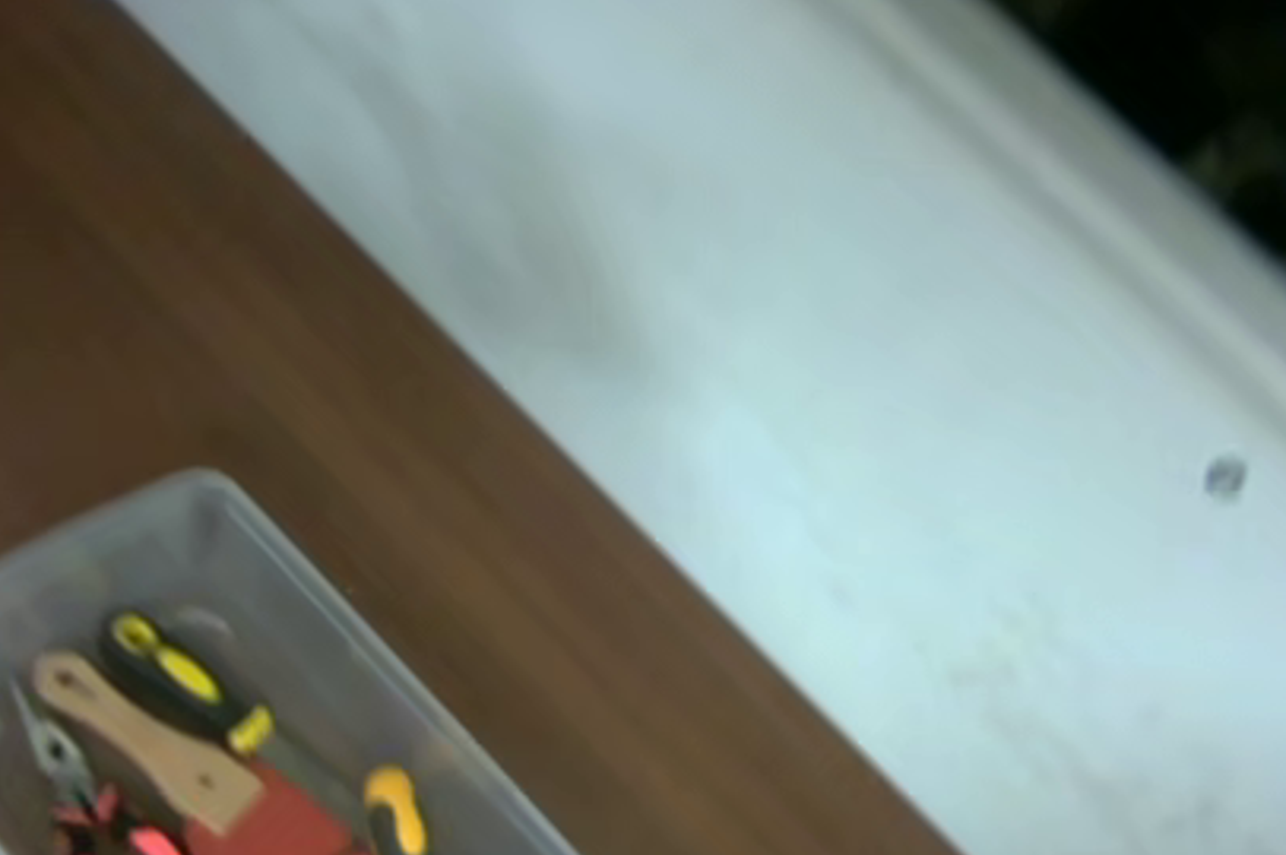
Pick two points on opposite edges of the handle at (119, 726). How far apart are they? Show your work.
Actual size: about 12.9 cm
Endpoints: (35, 670), (245, 812)
Size in pixels = sqrt((245 - 35)^2 + (812 - 670)^2) = 254 px
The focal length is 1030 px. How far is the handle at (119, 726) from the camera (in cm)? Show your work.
Distance = focal length * actual size / size in pixels = 1030 * 12.9 / 254 = 52.3 cm
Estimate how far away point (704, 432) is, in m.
0.664
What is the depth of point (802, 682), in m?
0.730
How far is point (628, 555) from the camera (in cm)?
73.2
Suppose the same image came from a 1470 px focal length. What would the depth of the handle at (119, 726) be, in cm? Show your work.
Distance = focal length * actual size / size in pixels = 1470 * 12.9 / 254 = 74.7 cm
